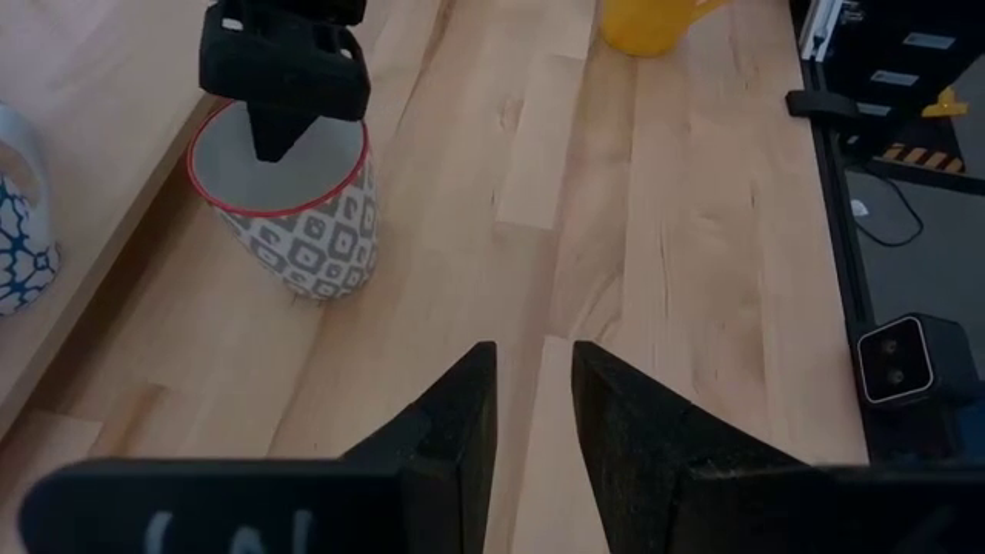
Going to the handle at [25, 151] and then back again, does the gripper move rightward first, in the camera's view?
No

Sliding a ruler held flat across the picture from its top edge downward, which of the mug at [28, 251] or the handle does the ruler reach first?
The handle

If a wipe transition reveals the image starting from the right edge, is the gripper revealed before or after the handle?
Before

